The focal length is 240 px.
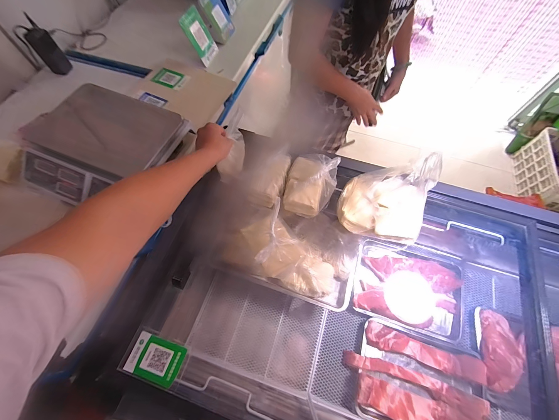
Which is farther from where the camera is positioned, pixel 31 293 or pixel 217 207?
pixel 217 207

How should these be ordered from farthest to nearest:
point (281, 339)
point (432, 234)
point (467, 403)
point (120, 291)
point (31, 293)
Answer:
1. point (281, 339)
2. point (432, 234)
3. point (467, 403)
4. point (120, 291)
5. point (31, 293)

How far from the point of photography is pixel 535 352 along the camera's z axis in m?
0.595

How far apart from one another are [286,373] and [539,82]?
2.722 meters

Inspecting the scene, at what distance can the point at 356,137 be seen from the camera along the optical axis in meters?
1.975

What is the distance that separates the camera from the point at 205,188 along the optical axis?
0.703m

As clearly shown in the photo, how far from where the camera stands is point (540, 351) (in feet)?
1.914

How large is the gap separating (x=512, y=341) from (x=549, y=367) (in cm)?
38.4

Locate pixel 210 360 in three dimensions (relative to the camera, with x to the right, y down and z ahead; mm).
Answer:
(-228, 497, 806)

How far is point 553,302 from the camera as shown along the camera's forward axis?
1004 millimetres

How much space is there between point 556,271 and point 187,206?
1187 millimetres

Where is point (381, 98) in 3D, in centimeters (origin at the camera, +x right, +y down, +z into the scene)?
(40.0, -43.8, 95.9)

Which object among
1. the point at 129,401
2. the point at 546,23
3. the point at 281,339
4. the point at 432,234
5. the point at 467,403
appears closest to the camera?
the point at 129,401

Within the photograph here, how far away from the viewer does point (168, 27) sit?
1.153 m

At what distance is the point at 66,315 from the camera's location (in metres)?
0.201

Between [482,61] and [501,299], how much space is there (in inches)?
75.75

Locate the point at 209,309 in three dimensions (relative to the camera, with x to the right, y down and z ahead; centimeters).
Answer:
(-28.6, 40.4, 99.8)

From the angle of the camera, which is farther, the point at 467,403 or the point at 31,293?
the point at 467,403

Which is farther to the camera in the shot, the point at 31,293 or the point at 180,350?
the point at 180,350

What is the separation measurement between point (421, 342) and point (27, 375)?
1023 mm

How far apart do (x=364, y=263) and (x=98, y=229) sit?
2.979 feet

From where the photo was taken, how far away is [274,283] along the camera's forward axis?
835 mm

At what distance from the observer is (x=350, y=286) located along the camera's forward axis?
81.3 cm
